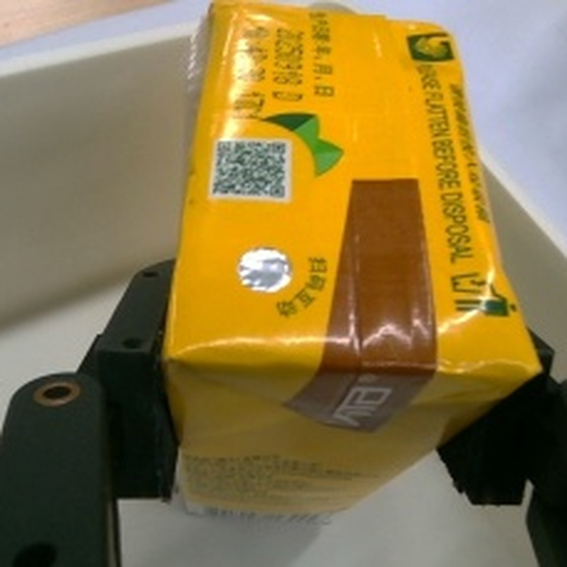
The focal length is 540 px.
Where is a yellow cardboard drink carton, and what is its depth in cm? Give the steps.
Location: (350, 340)
Edges: (180, 251), (510, 288)
Size in pixels = √((510 − 180)² + (288 − 251)²) = 332 px
True size ≈ 4.3 cm
Distance = focal length × true size ÷ size in pixels = 540 × 4.3 ÷ 332 = 7.0 cm
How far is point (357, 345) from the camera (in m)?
0.06
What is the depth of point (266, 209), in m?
0.07
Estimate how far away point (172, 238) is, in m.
0.18
